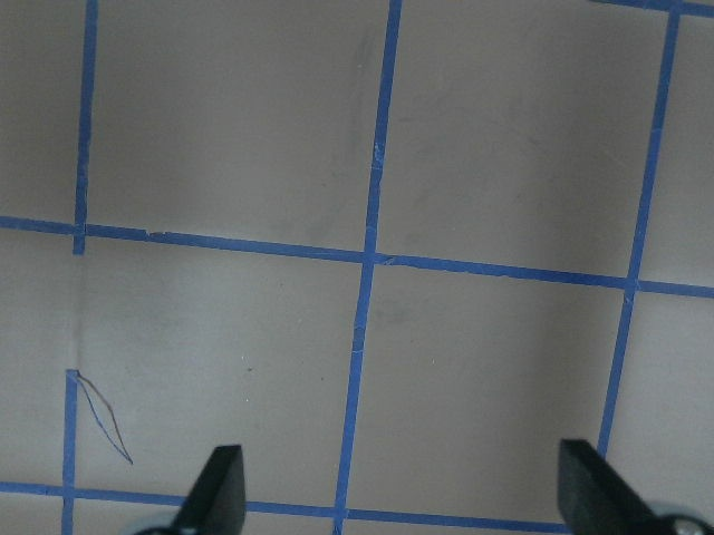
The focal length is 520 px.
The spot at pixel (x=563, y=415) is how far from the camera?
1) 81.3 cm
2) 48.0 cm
2
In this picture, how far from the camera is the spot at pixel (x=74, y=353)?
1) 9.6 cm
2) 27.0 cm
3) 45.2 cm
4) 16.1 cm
3
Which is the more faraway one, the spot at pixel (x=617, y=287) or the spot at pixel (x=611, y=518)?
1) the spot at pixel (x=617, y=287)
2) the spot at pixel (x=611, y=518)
1
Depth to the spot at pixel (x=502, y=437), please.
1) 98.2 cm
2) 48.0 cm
2
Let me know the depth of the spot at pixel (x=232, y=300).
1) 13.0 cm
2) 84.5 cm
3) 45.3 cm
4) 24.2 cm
3
